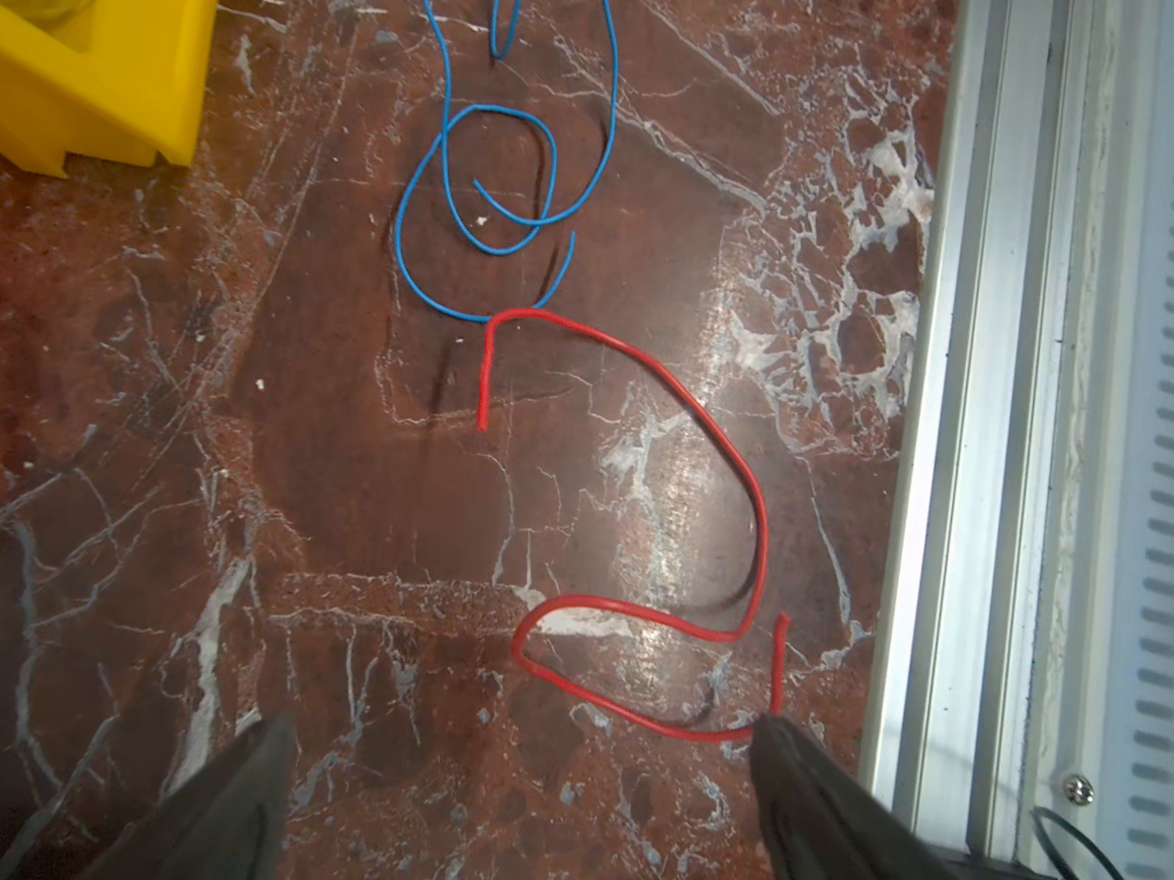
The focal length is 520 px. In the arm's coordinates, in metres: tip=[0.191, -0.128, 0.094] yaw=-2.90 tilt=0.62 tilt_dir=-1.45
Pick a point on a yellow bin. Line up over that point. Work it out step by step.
Yellow bin: at (55, 70)
Going straight down, the gripper lands at: (497, 643)
Error right in the picture ≈ -0.117 m
Error up in the picture ≈ 0.147 m
Picture right, in the arm's axes = (cos(yaw), sin(yaw)) = (cos(-2.90), sin(-2.90)) = (-0.971, -0.239)
Picture up, in the arm's axes = (-sin(yaw), cos(yaw)) = (0.239, -0.971)
Move = error right * picture right + error up * picture up = -0.117 * (-0.971, -0.239) + 0.147 * (0.239, -0.971) = (0.149, -0.115) m
Target = tip + move = (0.191, -0.128) + (0.149, -0.115) = (0.340, -0.243) m
Distance to move = sqrt(0.149^2 + (-0.115)^2) = 0.188 m
Lined up before the move (within 0.02 m)? 0.188 >= 0.02, so no
